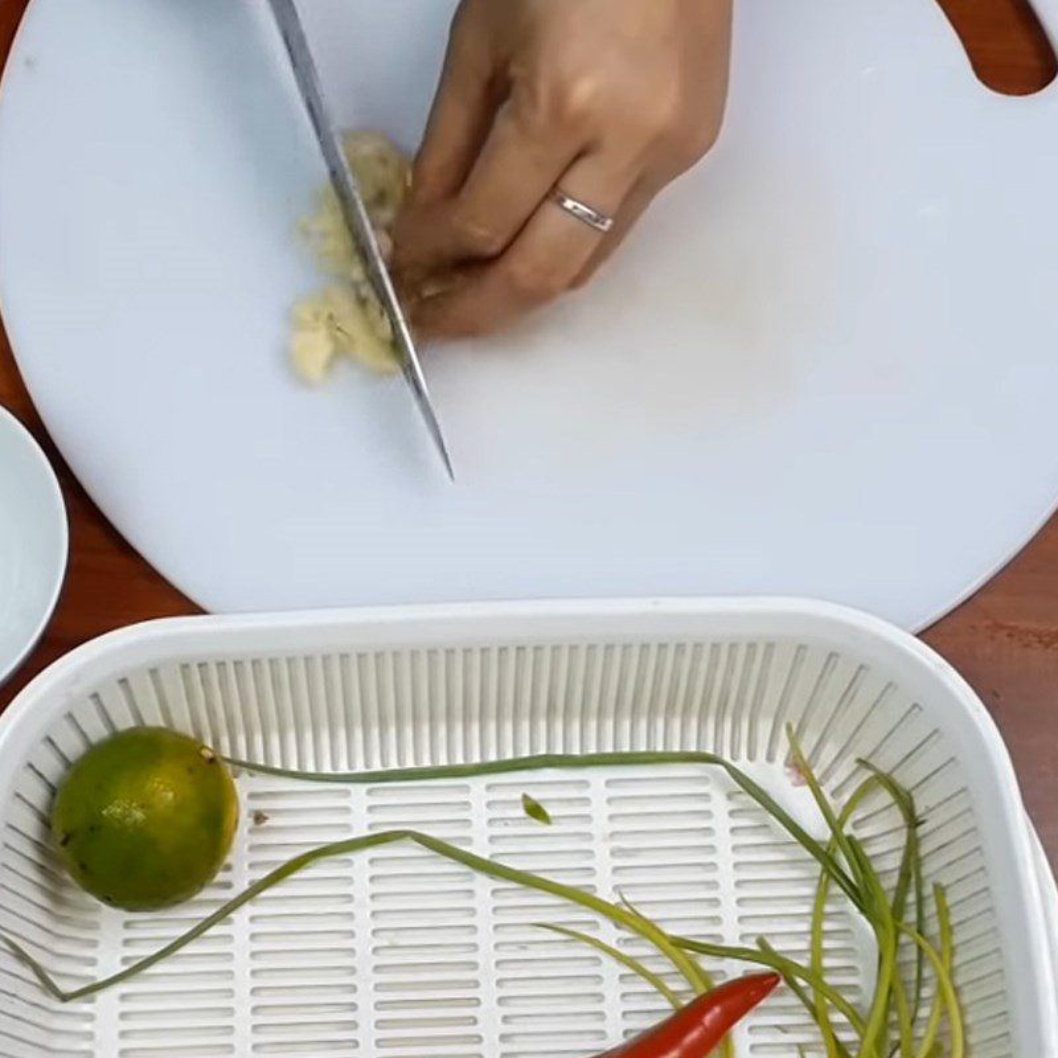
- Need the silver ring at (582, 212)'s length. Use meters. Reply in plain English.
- Maybe 0.018 meters.
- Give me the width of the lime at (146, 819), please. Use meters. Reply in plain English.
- I'd put it at 0.046 meters.
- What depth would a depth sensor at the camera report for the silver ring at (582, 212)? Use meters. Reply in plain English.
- That's 0.709 meters.
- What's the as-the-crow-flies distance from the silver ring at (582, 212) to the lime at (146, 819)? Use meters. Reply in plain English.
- They're about 0.196 meters apart.
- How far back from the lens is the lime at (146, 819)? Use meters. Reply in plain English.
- Approximately 0.683 meters.
